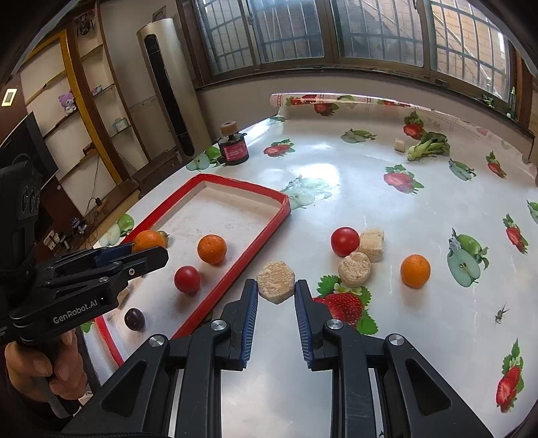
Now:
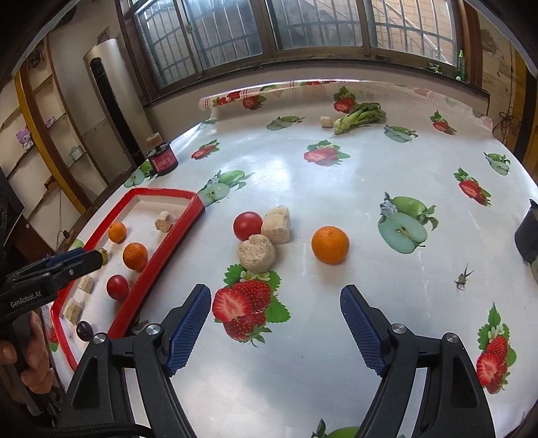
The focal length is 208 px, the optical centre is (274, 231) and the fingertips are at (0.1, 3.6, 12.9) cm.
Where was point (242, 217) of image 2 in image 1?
[341, 232]
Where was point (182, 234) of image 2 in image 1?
[269, 235]
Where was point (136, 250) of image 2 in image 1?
[217, 244]
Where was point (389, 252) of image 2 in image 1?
[453, 283]
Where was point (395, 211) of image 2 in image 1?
[459, 248]
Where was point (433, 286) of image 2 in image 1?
[480, 317]
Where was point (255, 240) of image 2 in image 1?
[357, 257]
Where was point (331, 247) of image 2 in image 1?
[420, 274]
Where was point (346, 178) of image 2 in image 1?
[422, 208]
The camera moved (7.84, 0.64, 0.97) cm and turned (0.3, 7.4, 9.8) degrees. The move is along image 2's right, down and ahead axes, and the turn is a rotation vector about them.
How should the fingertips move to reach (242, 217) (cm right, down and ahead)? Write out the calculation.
Match in image 1: (341, 232)
Lens distortion: small
Without the rotation = (341, 232) rotated by (-0.3, -7.4, -9.8) degrees = (312, 224)
Disparity in x = 312 − 242 = 70 px
Pixels from centre = 312 − 274 = 38 px
Depth = (focal length × move right − pixels from centre × move ahead) ÷ disparity = (208 × 7.84 − 38 × 0.97) ÷ 70 = (1630.72 − 36.86) ÷ 70 = 1593.86 ÷ 70 = 22.8 cm
Right of the camera = (x − centre x) × depth ÷ focal length = (242 − 274) × 22.8 ÷ 208 = -3.5 cm
Down from the camera = (y − centre y) × depth ÷ focal length = (217 − 231) × 22.8 ÷ 208 = -1.5 cm
Offset = (right, down, depth) − fingertips = (-3.5, -1.5, 22.8) − (0.1, 3.6, 12.9) = (-3.6, -5.1, 9.9) cm
Between the fingers? no
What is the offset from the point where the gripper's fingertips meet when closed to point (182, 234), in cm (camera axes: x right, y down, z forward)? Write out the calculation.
Match in image 1: (269, 235)
Lens distortion: too large to triangulate
Estimated depth ≈ 24.4 cm
Right of the camera ≈ -11.6 cm
Down from the camera ≈ 0.3 cm
Offset = (right, down, depth) − fingertips = (-11.6, 0.3, 24.4) − (0.1, 3.6, 12.9) = (-11.7, -3.3, 11.5) cm
Between the fingers? no
